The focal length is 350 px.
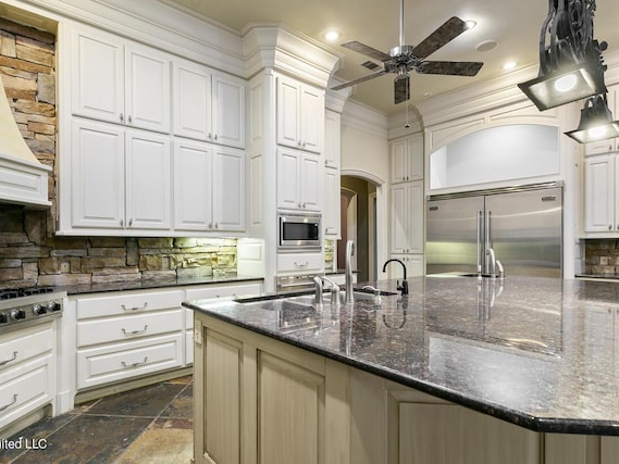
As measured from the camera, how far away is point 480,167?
522cm

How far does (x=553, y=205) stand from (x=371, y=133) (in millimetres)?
2737

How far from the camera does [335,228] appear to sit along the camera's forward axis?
15.7 feet

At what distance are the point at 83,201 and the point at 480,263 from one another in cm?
452

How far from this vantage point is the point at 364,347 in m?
1.07

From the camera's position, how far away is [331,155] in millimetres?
4668

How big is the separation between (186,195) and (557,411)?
10.8 ft

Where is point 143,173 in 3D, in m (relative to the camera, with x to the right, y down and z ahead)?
(-1.50, -0.53, 3.15)

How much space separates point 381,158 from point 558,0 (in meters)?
4.10

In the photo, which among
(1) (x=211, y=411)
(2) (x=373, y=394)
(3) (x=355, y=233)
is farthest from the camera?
(3) (x=355, y=233)

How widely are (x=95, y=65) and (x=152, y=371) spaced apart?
2.58m

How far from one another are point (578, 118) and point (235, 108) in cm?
396

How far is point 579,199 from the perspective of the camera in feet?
13.7

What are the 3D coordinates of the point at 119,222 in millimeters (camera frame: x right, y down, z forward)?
(-1642, -84, 3005)

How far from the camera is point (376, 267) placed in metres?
6.39

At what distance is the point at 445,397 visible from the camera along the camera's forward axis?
2.53 feet

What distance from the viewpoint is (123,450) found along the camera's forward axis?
2.01 metres

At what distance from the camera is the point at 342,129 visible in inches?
212

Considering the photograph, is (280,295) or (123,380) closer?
(280,295)

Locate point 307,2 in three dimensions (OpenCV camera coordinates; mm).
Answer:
(-22, -2073, 3190)

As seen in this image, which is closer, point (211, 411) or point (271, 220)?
point (211, 411)

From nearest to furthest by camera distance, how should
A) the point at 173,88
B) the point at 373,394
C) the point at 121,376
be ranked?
the point at 373,394
the point at 121,376
the point at 173,88

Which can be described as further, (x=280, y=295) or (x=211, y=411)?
(x=280, y=295)
